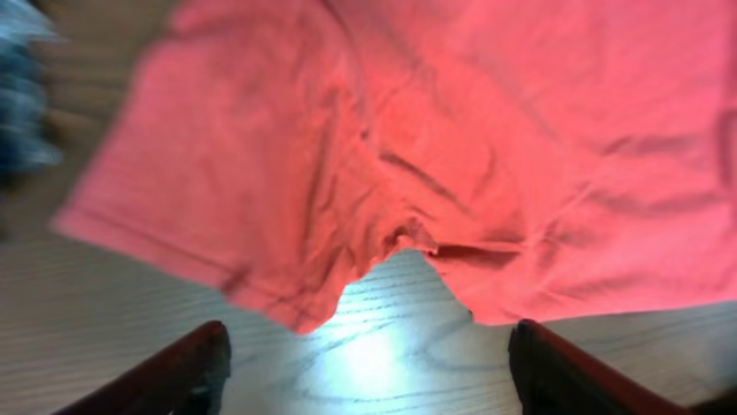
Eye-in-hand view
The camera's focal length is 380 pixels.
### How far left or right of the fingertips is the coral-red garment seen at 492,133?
Probably 8.8 cm right.

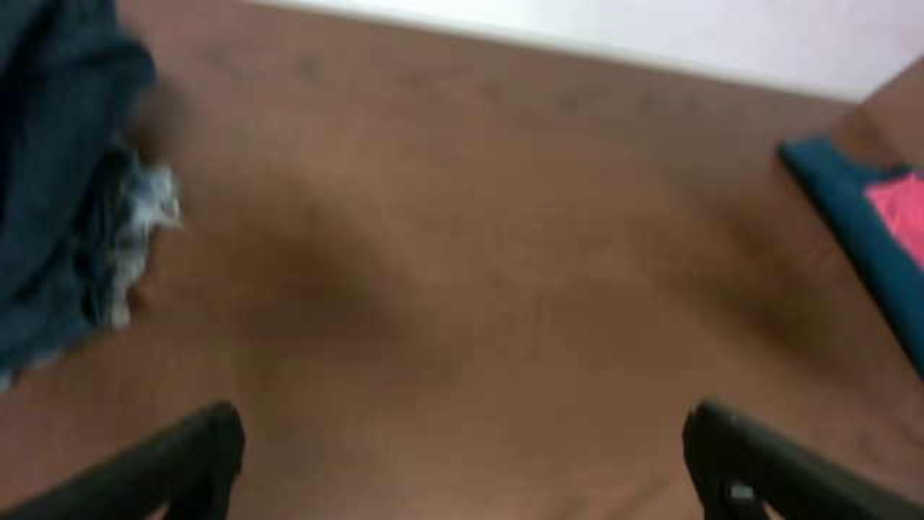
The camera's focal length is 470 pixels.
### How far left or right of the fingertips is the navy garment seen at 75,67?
Probably 22.6 cm left.

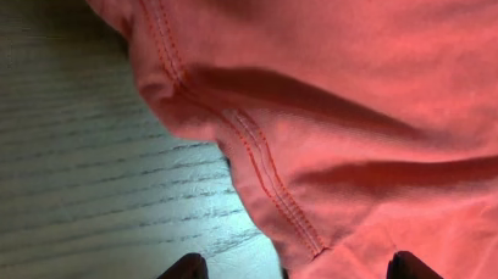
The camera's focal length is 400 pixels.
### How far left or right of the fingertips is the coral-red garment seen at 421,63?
Probably 5.5 cm right.

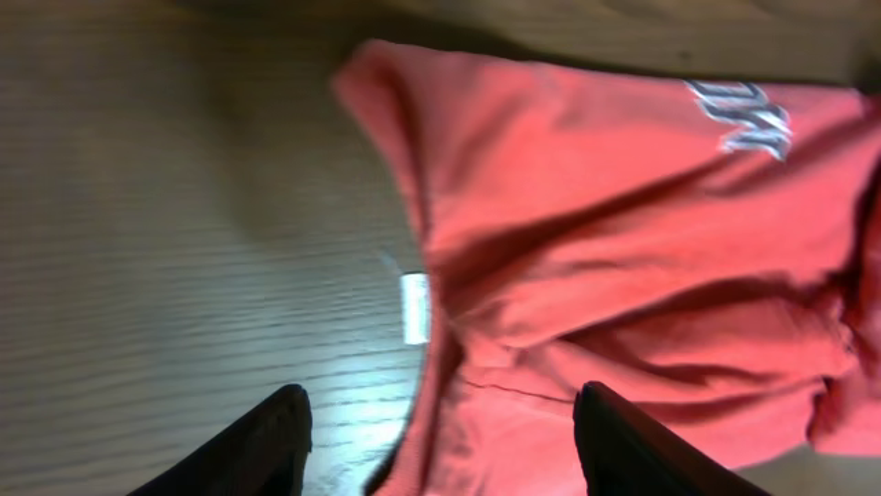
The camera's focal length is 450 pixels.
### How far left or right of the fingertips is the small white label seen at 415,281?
Probably 1.2 cm left.

